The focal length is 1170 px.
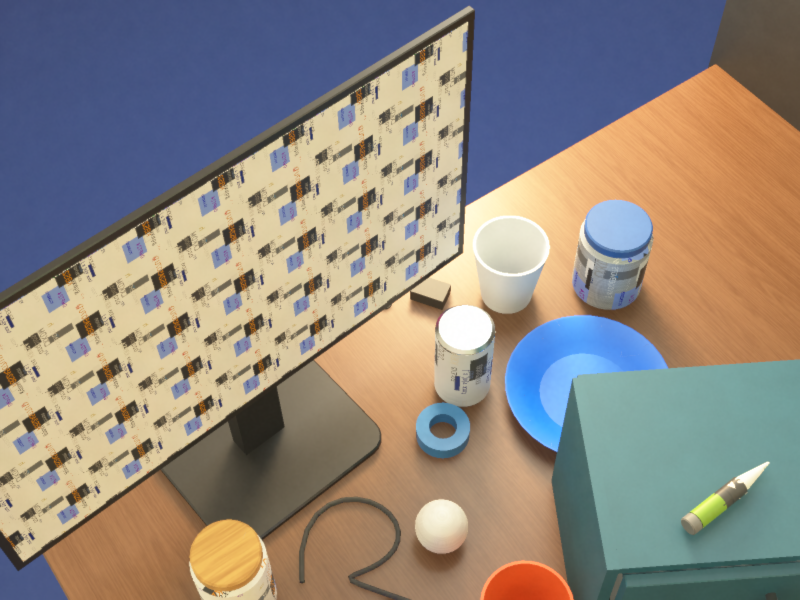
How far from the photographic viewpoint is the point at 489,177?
2.70m

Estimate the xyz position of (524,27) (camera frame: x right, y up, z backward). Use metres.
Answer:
(0.318, 0.697, -2.983)

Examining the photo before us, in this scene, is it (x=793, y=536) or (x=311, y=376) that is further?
(x=311, y=376)

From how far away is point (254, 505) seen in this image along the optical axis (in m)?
1.28

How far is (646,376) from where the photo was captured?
3.686 feet

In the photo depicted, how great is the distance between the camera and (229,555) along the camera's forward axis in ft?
3.71

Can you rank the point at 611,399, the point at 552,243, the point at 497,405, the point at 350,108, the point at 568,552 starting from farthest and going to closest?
the point at 552,243 > the point at 497,405 > the point at 568,552 > the point at 611,399 > the point at 350,108

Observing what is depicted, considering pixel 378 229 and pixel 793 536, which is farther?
pixel 378 229

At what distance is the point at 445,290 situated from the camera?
1434 mm

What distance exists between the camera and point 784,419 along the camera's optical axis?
3.590 ft

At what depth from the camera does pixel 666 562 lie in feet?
3.33

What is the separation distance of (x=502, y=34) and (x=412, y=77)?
2.00 m

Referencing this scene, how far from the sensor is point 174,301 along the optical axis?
1.02 meters

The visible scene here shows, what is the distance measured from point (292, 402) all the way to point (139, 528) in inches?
8.72

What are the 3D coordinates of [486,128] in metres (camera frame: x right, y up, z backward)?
(0.207, 0.409, -2.785)

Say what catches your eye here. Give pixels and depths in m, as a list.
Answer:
- can [463, 355]: 1.264 m
- ball [441, 526]: 1.218 m

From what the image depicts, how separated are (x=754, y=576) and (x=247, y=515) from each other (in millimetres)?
541

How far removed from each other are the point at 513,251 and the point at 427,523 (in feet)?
1.25
